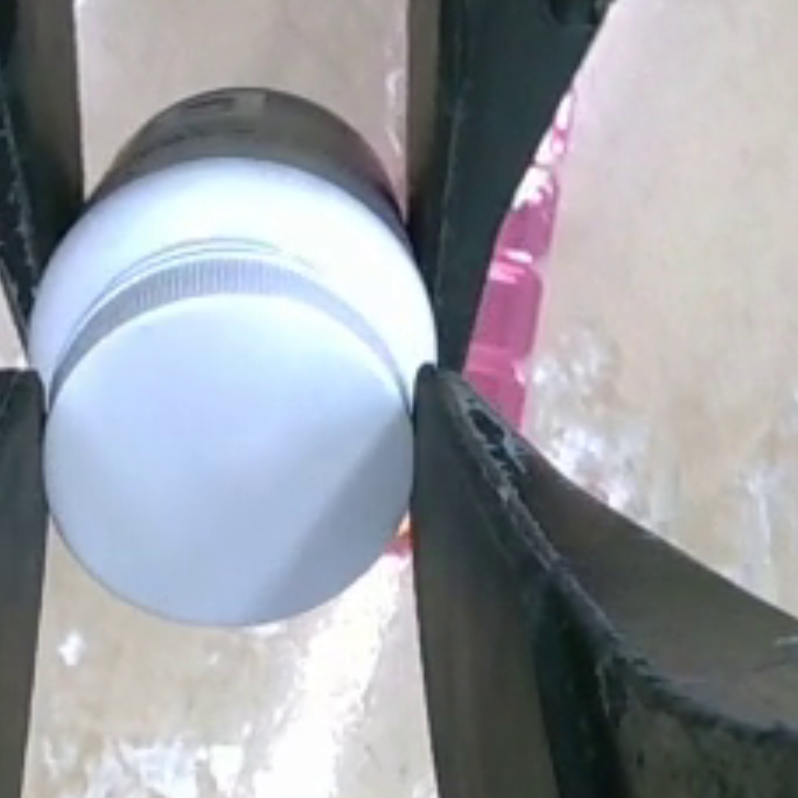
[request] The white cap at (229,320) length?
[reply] About 2.1 in, I think.
